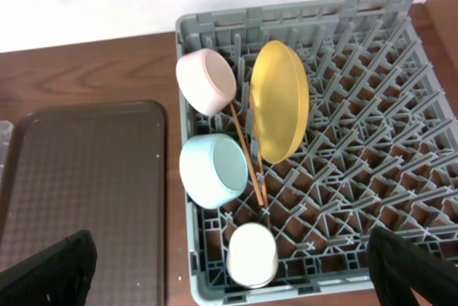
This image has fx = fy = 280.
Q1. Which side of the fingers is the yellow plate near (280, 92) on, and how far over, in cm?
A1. right by 8.5 centimetres

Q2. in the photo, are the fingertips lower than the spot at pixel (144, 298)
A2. no

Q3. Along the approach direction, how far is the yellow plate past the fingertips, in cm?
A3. 36.9 centimetres

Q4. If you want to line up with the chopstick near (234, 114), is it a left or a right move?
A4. right

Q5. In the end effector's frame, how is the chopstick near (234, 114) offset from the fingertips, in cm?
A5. right by 1.4 centimetres, then down by 7.9 centimetres, then forward by 42.3 centimetres

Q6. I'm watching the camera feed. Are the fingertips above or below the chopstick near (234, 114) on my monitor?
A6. below

